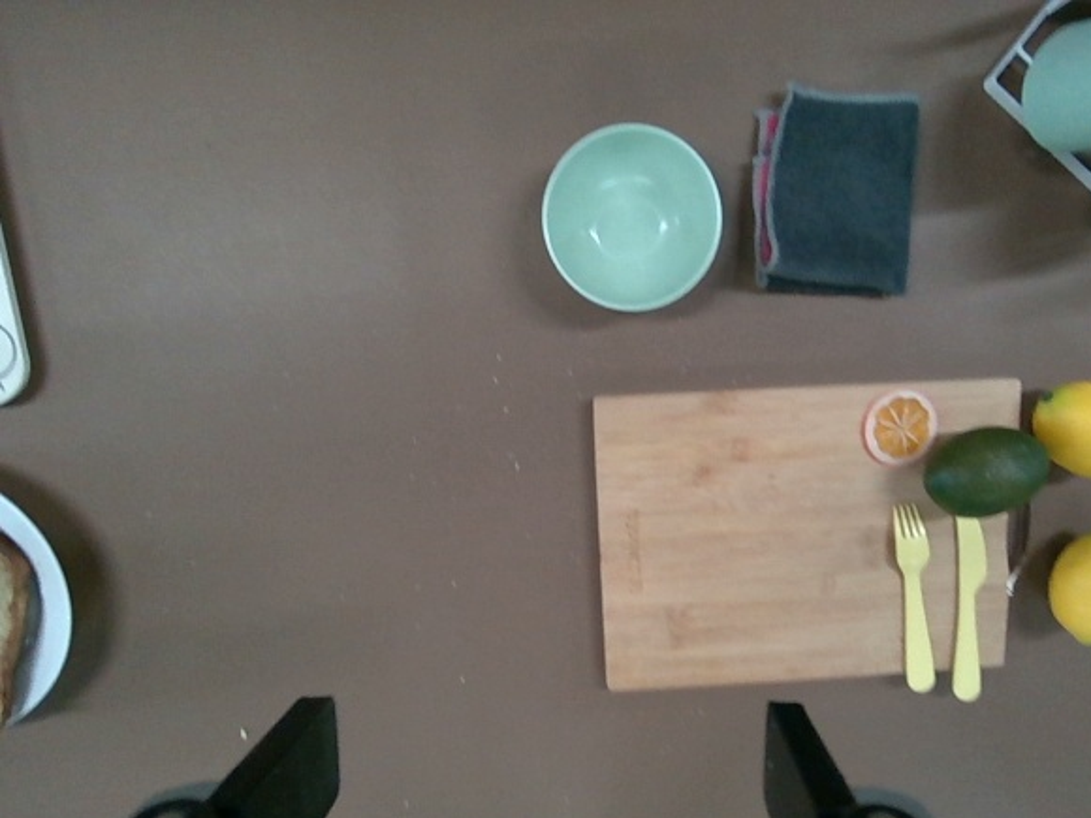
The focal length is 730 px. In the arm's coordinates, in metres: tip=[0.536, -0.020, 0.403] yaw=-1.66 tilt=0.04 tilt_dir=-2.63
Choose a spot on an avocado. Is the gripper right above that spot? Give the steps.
Avocado: at (988, 469)
Spot straight below the gripper: (577, 455)
Gap right in the picture ≈ 0.287 m
Gap up in the picture ≈ -0.003 m
Picture right, in the arm's axes = (cos(yaw), sin(yaw)) = (cos(-1.66), sin(-1.66)) = (-0.089, -0.996)
Picture up, in the arm's axes = (-sin(yaw), cos(yaw)) = (0.996, -0.089)
Move = gap right × picture right + gap up × picture up = 0.287 × (-0.089, -0.996) + (-0.003) × (0.996, -0.089) = (-0.029, -0.286) m
Goal = tip + move = (0.536, -0.020) + (-0.029, -0.286) = (0.507, -0.306) m
Distance to move = √((-0.029)² + (-0.286)²) = 0.287 m
Lined up (within 0.02 m)? 0.287 ≥ 0.02, so no
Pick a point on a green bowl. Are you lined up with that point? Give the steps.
Green bowl: at (632, 211)
Spot straight below the gripper: (577, 455)
Gap right in the picture ≈ 0.043 m
Gap up in the picture ≈ 0.180 m
Picture right, in the arm's axes = (cos(yaw), sin(yaw)) = (cos(-1.66), sin(-1.66)) = (-0.089, -0.996)
Picture up, in the arm's axes = (-sin(yaw), cos(yaw)) = (0.996, -0.089)
Move = gap right × picture right + gap up × picture up = 0.043 × (-0.089, -0.996) + 0.180 × (0.996, -0.089) = (0.175, -0.059) m
Goal = tip + move = (0.536, -0.020) + (0.175, -0.059) = (0.711, -0.079) m
Distance to move = √(0.175² + (-0.059)²) = 0.185 m
Lined up (within 0.02 m)? 0.185 ≥ 0.02, so no
